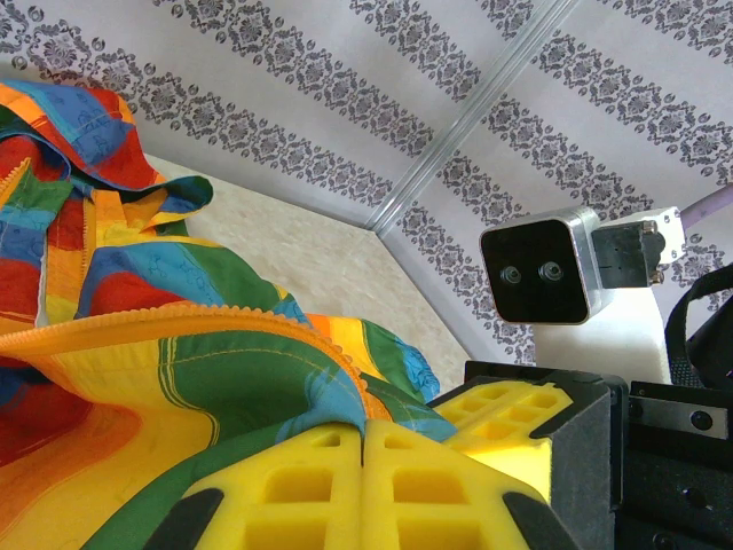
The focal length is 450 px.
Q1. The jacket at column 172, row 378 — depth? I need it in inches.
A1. approx. 4.6 in

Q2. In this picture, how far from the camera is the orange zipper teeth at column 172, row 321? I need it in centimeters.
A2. approx. 11.4 cm

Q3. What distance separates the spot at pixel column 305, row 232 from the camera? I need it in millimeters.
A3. approx. 736 mm

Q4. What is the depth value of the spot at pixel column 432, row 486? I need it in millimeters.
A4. approx. 73 mm

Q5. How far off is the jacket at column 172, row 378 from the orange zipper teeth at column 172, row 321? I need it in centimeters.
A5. approx. 1.5 cm

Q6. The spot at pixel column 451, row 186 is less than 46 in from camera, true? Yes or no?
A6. yes

